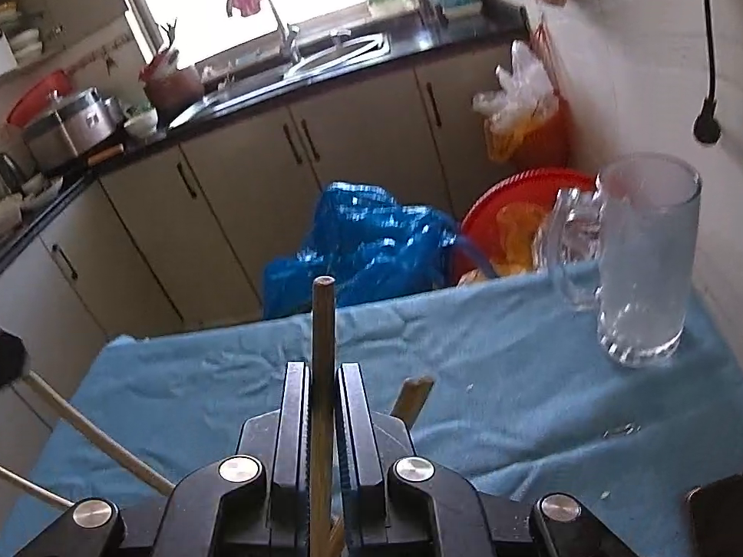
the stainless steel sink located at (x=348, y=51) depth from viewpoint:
143.1 cm.
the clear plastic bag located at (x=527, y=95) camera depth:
92.5 cm.
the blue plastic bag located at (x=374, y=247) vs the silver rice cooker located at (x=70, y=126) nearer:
The blue plastic bag.
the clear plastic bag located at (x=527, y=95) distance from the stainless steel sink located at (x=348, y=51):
69.4 cm.
